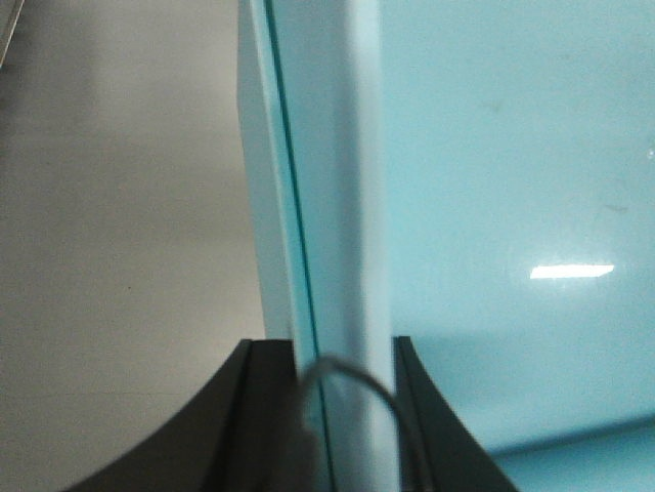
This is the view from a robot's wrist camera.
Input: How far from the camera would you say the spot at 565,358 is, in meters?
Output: 0.155
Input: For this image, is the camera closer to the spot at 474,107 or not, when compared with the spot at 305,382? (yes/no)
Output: no
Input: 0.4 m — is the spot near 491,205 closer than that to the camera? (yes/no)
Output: yes
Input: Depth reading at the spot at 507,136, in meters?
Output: 0.151
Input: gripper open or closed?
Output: partly open, an edge between the jaws
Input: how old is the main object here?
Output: can't tell from the photo
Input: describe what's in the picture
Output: Close-up of a glossy light blue object with its edge between two black gripper jaws, a plain greyish surface on the left and a bright light reflection on the right.
